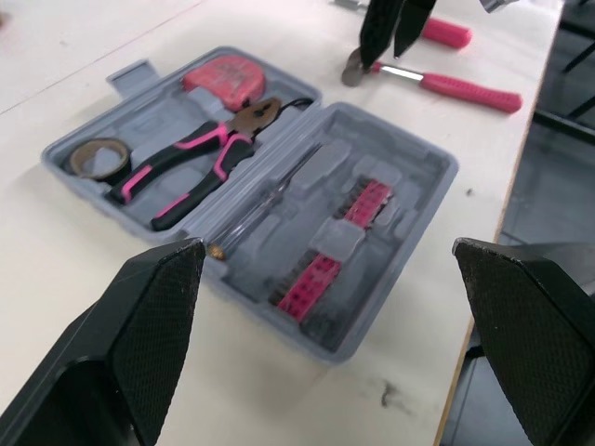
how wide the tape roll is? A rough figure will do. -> 0.04 meters.
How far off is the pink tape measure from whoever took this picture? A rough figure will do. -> 0.32 meters.
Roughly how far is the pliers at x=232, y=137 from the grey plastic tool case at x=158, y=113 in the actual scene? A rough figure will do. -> 0.07 meters.
